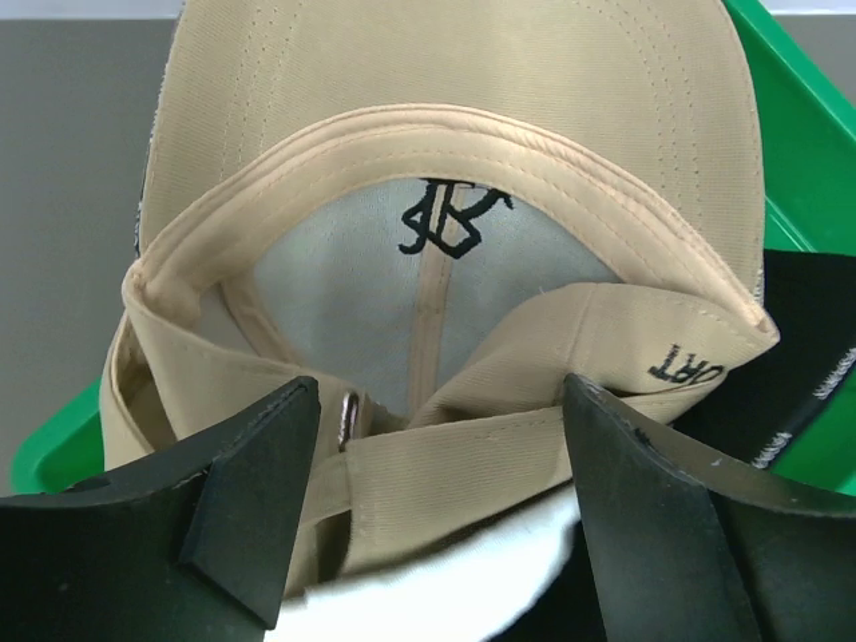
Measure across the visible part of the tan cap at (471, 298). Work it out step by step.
Real span ≈ 17.2 cm
Edges: (123, 298), (761, 298)
Apparent span = 761 - 123 = 638 px
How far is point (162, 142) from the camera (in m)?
0.13
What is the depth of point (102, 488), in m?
0.07
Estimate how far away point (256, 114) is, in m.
0.14
